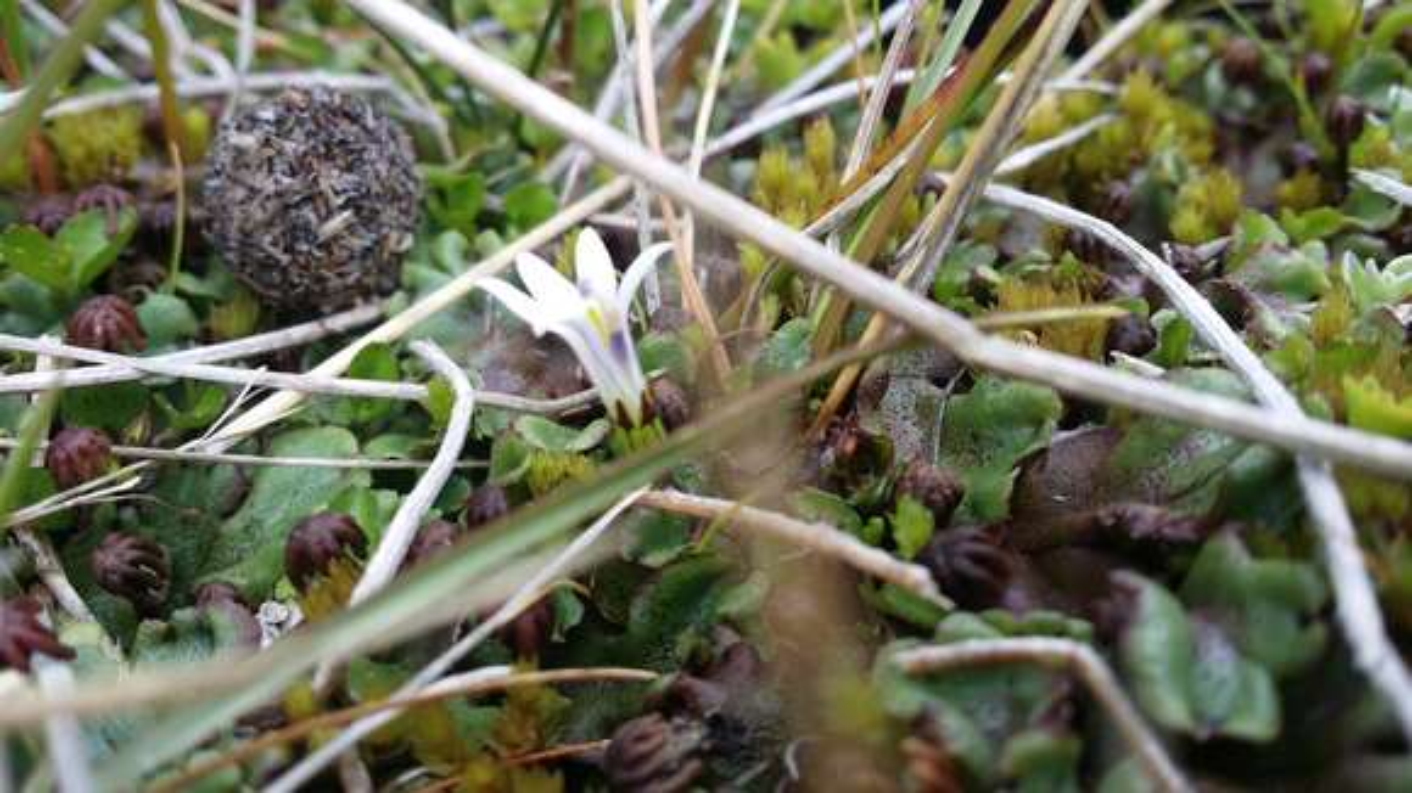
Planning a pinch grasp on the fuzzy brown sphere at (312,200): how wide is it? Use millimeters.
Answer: 13 mm.
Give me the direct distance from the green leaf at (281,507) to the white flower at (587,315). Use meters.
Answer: 0.021 m.
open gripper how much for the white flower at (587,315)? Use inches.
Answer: 0.4 in.
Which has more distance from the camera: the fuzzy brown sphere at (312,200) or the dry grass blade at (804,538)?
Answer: The fuzzy brown sphere.
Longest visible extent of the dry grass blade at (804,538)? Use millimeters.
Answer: 15 mm.
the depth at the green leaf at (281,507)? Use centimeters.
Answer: 11.0 cm.
